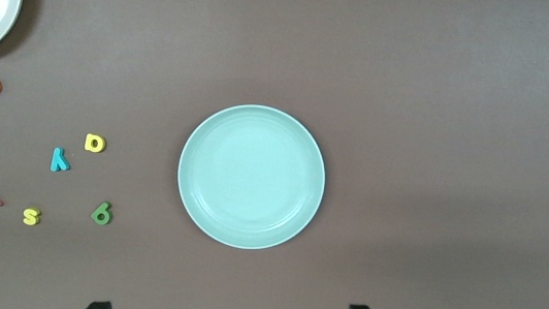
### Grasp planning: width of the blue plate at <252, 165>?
20cm

